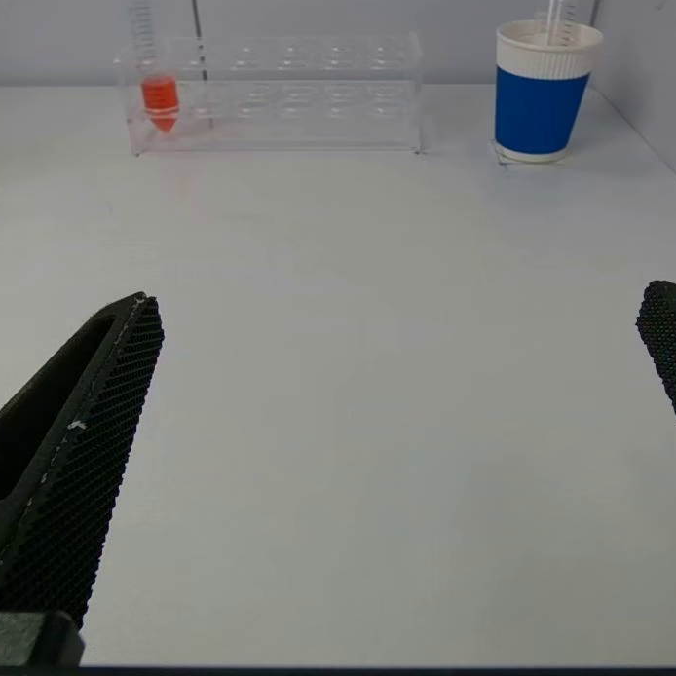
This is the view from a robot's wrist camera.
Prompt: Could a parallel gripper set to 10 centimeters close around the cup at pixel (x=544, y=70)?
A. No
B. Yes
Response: B. Yes

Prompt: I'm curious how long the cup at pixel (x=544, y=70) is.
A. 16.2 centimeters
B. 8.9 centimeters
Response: B. 8.9 centimeters

